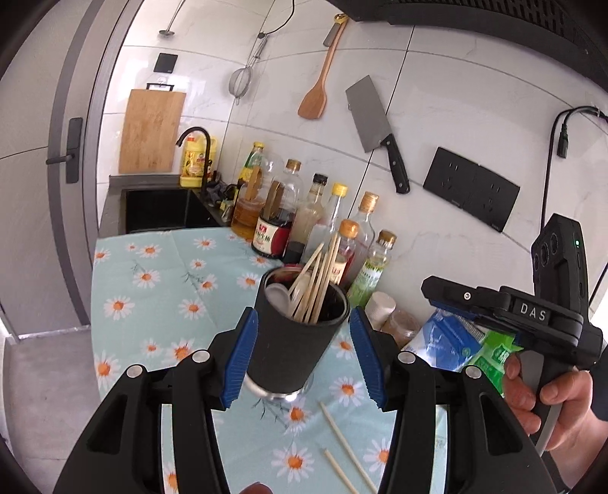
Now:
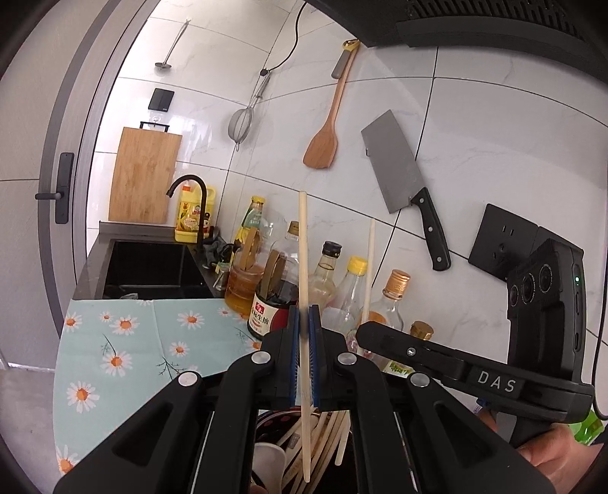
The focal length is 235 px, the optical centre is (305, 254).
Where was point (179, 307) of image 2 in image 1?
[194, 235]
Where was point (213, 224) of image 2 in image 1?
[216, 169]
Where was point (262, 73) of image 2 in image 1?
[260, 36]
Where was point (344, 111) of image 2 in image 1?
[332, 74]
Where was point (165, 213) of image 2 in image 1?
[171, 162]
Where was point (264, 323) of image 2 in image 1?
[266, 241]
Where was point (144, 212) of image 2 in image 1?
[152, 163]
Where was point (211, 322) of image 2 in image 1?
[222, 244]
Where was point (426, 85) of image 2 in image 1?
[400, 57]
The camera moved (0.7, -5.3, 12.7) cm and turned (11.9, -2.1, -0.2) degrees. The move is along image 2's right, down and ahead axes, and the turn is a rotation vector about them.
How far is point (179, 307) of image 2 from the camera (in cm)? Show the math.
In image 1: (194, 235)
Lens distortion: too large to triangulate
Estimated depth ~ 48.7 cm
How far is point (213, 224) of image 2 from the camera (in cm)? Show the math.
In image 1: (216, 169)
Lens distortion: too large to triangulate
Estimated depth ~ 95.0 cm
